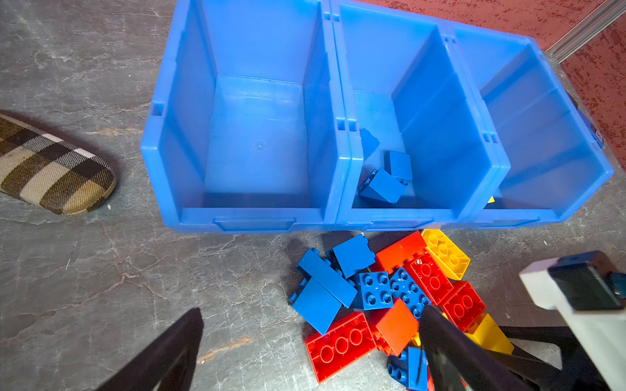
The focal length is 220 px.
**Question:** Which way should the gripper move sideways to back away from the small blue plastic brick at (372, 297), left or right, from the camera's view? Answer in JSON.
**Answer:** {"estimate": "left"}

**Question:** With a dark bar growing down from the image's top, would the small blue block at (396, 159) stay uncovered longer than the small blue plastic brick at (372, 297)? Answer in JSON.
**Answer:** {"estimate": "no"}

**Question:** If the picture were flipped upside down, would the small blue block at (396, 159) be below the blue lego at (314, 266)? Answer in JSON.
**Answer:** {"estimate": "yes"}

